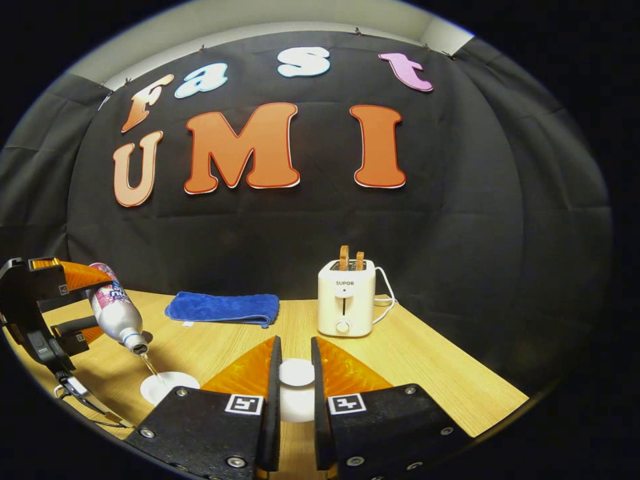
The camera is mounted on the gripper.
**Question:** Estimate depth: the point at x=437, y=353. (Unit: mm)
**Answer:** about 305 mm

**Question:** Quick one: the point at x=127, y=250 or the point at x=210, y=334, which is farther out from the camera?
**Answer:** the point at x=127, y=250

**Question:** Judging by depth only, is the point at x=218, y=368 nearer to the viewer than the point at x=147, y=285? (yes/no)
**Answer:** yes

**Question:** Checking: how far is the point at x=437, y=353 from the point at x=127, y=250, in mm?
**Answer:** about 1030 mm

